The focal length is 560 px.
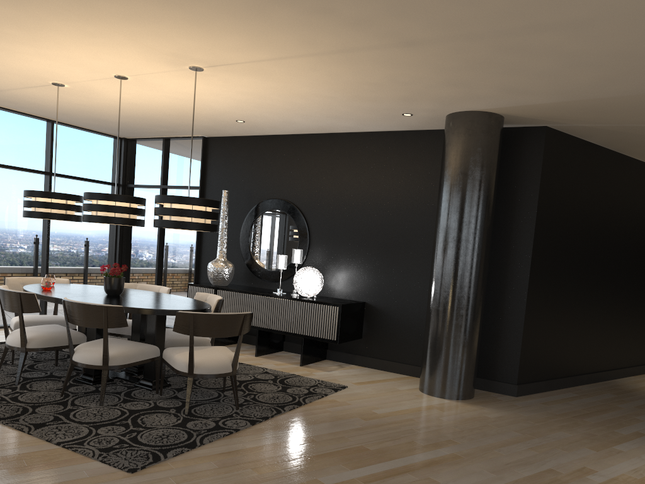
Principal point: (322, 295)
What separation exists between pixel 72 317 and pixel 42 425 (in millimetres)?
895

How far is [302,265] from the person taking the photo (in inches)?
273

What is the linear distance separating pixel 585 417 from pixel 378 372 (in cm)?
216

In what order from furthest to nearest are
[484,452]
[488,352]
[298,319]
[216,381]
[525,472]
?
[298,319] > [488,352] > [216,381] > [484,452] > [525,472]

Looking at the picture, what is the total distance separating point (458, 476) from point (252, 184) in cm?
491

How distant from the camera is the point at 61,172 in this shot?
7.58 meters

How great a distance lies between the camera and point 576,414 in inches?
206

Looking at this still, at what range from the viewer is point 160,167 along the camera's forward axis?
8.07m

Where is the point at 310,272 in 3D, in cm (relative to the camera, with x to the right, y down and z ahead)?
(-14, -26, 629)

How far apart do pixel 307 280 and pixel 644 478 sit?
3705 millimetres

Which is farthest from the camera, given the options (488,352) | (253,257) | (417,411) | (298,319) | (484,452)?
(253,257)

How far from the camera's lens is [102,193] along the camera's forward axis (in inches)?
190

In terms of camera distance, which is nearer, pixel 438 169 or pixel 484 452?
pixel 484 452

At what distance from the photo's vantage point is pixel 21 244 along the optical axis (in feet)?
23.7

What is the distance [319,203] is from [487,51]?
3371 mm

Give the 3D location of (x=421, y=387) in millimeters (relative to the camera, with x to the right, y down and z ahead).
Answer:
(994, 927, 5608)

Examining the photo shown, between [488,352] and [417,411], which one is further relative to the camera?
[488,352]

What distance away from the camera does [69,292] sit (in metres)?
5.08

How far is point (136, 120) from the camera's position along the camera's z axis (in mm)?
6925

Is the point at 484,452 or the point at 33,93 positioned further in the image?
the point at 33,93

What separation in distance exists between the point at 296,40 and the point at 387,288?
3.24 meters

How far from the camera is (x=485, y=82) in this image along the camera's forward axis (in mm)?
4315

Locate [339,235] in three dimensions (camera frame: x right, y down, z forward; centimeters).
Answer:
(20, -72, 668)
